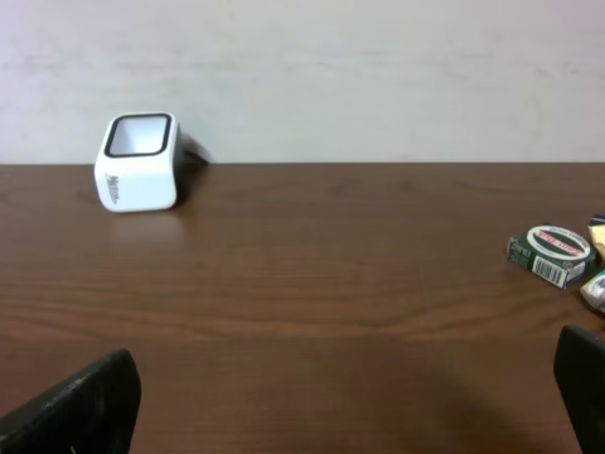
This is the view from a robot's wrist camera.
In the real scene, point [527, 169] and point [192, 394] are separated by 53.4 centimetres, point to point.
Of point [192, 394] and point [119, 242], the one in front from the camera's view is point [192, 394].
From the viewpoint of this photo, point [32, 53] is 56.8 centimetres away.
